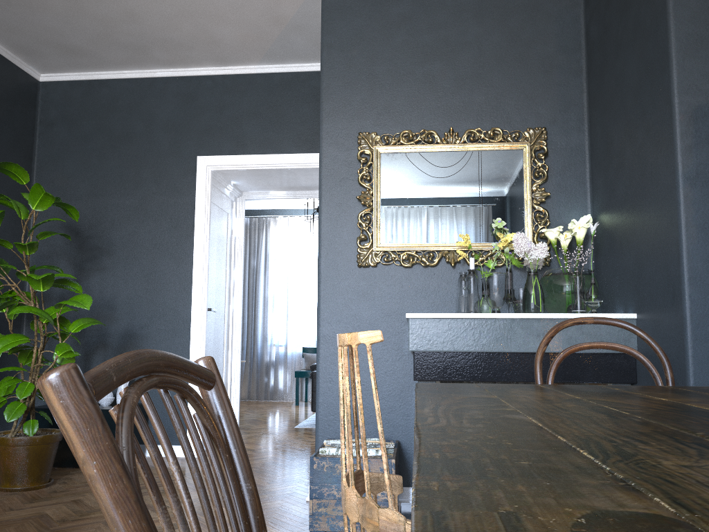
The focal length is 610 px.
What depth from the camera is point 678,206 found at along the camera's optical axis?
2.23m

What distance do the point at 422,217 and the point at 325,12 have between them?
1362 millimetres

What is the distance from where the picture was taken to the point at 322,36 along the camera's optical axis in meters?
3.60

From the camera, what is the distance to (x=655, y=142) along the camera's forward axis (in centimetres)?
244

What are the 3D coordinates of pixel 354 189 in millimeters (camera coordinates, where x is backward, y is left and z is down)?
(-3478, 2, -489)

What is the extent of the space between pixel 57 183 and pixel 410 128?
9.97 ft

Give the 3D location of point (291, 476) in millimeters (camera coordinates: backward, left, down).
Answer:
(-3865, 399, 1265)

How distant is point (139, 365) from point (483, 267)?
9.68 ft

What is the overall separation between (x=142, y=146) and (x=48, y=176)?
81 cm

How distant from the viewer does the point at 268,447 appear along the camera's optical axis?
4.99 metres

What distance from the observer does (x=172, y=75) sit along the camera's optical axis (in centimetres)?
489

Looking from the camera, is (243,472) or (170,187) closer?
(243,472)

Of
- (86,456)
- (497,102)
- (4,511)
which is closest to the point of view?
(86,456)

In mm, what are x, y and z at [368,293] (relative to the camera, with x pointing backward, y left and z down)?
(-3402, -79, 97)

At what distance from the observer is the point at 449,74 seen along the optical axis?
3.50m

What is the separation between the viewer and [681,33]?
2287 mm

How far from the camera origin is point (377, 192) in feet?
11.3

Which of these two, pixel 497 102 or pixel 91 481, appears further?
pixel 497 102

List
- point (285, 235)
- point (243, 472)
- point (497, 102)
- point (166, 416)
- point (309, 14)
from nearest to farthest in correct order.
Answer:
point (243, 472) → point (497, 102) → point (309, 14) → point (166, 416) → point (285, 235)

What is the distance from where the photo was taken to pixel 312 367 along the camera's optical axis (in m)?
6.60

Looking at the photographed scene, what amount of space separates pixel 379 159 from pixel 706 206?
1.73m

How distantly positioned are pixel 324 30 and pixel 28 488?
311 cm

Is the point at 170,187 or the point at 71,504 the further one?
the point at 170,187
